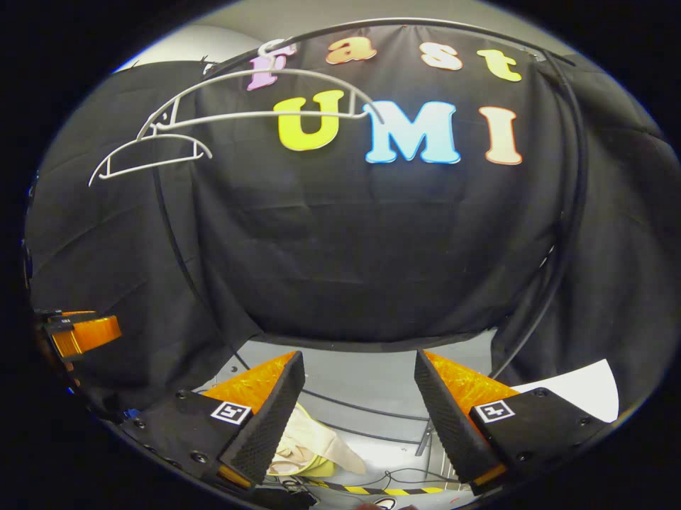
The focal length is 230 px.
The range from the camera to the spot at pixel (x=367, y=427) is 2.4 feet.
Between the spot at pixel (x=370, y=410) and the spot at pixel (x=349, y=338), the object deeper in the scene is the spot at pixel (x=349, y=338).
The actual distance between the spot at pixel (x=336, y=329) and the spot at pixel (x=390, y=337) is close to 1.0 feet.
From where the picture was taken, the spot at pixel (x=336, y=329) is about 4.0 feet away.
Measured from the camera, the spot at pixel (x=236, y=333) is 4.1 feet away.
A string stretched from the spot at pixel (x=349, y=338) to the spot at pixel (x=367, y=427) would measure 2.0 feet.
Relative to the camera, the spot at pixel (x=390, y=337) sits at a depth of 4.0 feet.
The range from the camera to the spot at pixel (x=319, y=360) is 3.8 feet.
